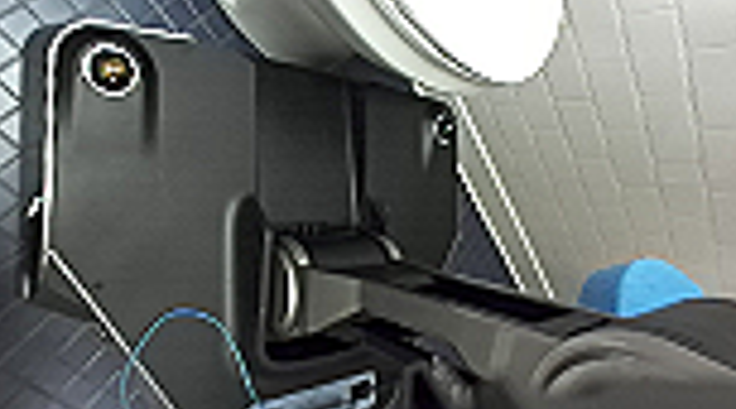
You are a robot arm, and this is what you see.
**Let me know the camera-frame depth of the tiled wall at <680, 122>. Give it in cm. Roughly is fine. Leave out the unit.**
80

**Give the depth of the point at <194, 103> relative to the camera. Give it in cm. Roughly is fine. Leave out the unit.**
52

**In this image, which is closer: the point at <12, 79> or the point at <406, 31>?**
point at <406, 31>

